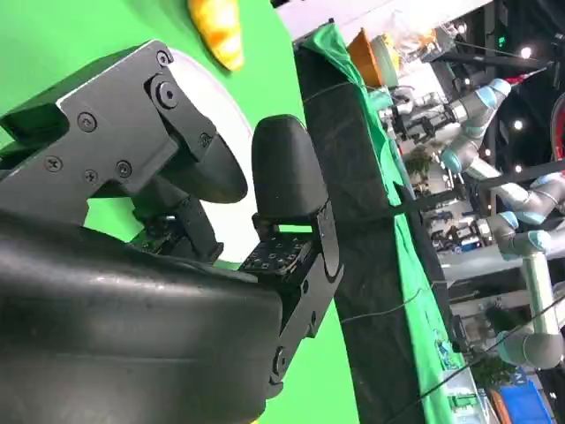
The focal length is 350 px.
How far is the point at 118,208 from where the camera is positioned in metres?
0.243

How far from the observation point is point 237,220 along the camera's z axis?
0.341m

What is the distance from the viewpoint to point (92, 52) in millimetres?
270

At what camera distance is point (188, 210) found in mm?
143
